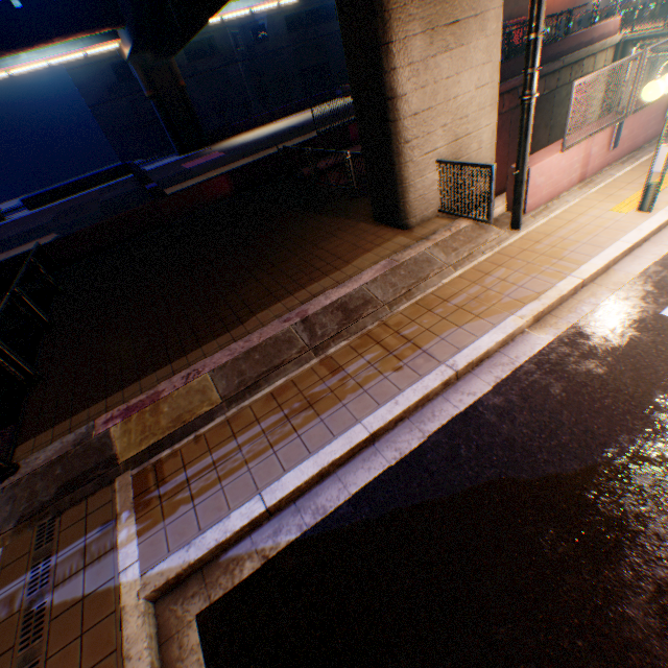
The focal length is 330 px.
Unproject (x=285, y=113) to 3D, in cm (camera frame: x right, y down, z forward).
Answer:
(-489, -2222, 3362)

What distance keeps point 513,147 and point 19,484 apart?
26.7 meters

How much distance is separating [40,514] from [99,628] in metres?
2.04

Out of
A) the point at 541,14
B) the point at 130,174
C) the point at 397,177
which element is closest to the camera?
the point at 541,14

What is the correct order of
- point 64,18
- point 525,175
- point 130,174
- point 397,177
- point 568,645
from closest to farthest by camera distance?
point 568,645, point 525,175, point 397,177, point 64,18, point 130,174

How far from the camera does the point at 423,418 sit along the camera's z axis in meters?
4.42

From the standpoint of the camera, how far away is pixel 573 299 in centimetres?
539

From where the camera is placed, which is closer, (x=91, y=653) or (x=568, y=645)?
(x=568, y=645)

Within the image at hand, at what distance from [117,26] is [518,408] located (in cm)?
2745

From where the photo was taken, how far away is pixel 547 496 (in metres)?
3.41

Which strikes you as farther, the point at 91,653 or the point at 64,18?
the point at 64,18

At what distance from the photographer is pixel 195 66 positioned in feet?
120

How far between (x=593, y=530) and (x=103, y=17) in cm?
2776

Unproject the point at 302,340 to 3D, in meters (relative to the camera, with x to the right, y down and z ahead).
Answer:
(-0.55, 0.12, 5.78)

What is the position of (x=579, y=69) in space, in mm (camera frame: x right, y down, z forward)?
(15443, -16624, 20984)

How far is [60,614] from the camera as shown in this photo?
138 inches

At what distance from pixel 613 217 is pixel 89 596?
996 cm

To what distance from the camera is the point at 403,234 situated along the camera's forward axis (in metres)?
7.78

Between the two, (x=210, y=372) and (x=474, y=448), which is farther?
(x=210, y=372)

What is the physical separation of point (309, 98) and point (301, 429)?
39.1 meters

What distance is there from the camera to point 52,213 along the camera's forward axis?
77.0 ft

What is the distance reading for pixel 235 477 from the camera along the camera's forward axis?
421cm

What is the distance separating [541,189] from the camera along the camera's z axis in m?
7.22
